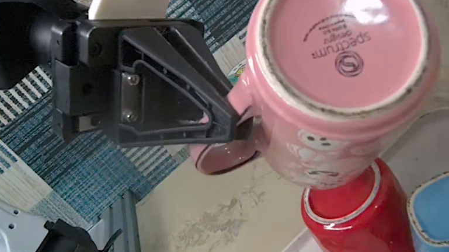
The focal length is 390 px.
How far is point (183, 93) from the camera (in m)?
0.220
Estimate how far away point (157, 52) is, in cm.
22.4
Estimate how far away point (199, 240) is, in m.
0.550
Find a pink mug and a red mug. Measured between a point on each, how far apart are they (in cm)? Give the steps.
Pink mug: at (332, 87), depth ≈ 17.6 cm
Red mug: at (355, 216), depth ≈ 30.1 cm
Difference in the image plane ≈ 10.1 cm
Depth difference = 30.1 - 17.6 = 12.5 cm
Straight-line distance = √(difference in the image plane² + depth difference²) = √(10.1² + 12.5²) = 16.1 cm
